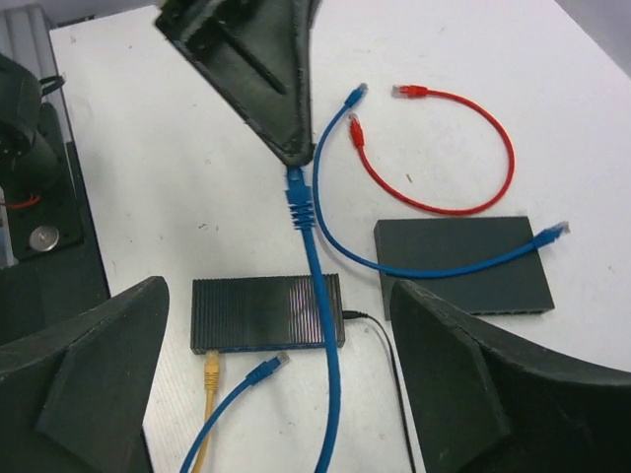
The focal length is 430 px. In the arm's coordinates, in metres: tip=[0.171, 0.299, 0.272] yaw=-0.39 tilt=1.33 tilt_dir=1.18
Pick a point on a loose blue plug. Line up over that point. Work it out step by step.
Loose blue plug: pixel (271, 367)
Going straight down, the gripper lands at: (286, 386)
Error right in the picture ≈ -0.013 m
Error up in the picture ≈ 0.015 m
Picture right, in the arm's axes = (cos(yaw), sin(yaw)) = (cos(-0.39), sin(-0.39)) = (0.925, -0.380)
Picture up, in the arm's axes = (-sin(yaw), cos(yaw)) = (0.380, 0.925)
Move = error right · picture right + error up · picture up = -0.013 · (0.925, -0.380) + 0.015 · (0.380, 0.925) = (-0.006, 0.019) m
Target = tip + move = (0.171, 0.299) + (-0.006, 0.019) = (0.165, 0.318) m
Distance to move = √((-0.006)² + 0.019²) = 0.01992 m
Already lined up (within 0.02 m)? 0.01992 < 0.02, so yes
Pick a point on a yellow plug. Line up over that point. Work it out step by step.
Yellow plug: pixel (211, 369)
Going straight down, the gripper lands at: (286, 386)
Error right in the picture ≈ -0.067 m
Error up in the picture ≈ 0.013 m
Picture right, in the arm's axes = (cos(yaw), sin(yaw)) = (cos(-0.39), sin(-0.39)) = (0.925, -0.380)
Picture up, in the arm's axes = (-sin(yaw), cos(yaw)) = (0.380, 0.925)
Move = error right · picture right + error up · picture up = -0.067 · (0.925, -0.380) + 0.013 · (0.380, 0.925) = (-0.057, 0.037) m
Target = tip + move = (0.171, 0.299) + (-0.057, 0.037) = (0.114, 0.336) m
Distance to move = √((-0.057)² + 0.037²) = 0.068 m
Already lined up (within 0.02 m)? 0.068 ≥ 0.02, so no
